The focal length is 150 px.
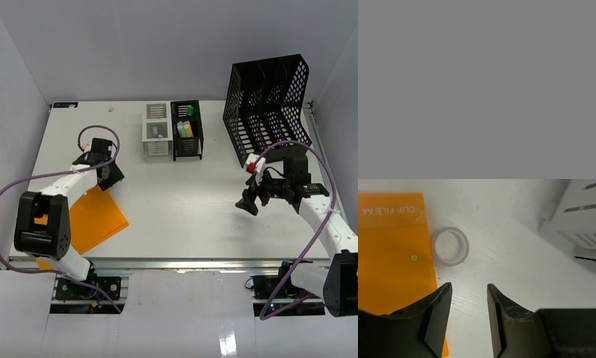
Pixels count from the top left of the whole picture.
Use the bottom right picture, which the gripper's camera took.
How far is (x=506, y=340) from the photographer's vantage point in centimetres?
6.6

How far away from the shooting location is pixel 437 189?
177 mm

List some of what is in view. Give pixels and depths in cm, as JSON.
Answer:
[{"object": "orange folder", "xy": [392, 253], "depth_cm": 17.1}]

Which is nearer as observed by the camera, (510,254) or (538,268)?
(510,254)

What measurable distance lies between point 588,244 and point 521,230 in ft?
0.42

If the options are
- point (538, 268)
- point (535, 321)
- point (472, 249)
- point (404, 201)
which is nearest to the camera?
point (535, 321)

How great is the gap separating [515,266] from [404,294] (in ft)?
0.56

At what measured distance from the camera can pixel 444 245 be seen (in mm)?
196

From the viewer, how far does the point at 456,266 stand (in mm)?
209

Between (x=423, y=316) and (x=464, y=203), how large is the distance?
0.529ft

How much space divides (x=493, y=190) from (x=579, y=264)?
0.22 m

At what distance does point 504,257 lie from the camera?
0.750 feet

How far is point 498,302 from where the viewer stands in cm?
9.3

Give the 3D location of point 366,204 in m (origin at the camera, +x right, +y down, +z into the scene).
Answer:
(-0.111, -0.067, 0.149)

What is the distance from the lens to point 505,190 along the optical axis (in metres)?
0.20

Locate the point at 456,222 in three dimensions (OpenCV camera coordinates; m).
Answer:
(-0.023, -0.063, 0.194)

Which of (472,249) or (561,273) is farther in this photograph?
(561,273)

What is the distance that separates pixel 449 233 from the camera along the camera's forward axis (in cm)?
19.4
